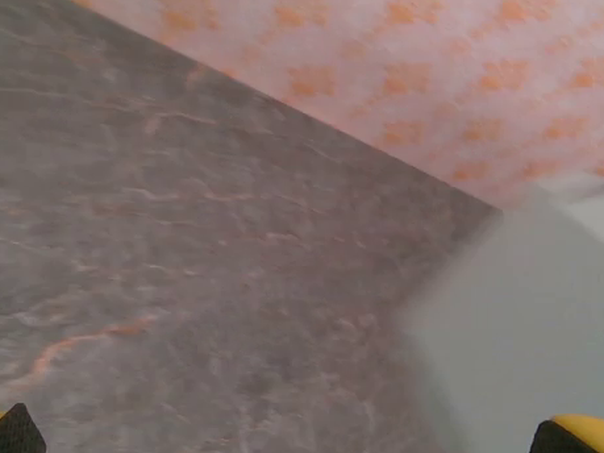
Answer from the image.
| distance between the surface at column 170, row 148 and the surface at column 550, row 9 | 34.0 cm |
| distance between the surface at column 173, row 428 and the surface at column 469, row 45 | 41.2 cm |
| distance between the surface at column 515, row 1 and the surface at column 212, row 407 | 40.6 cm |
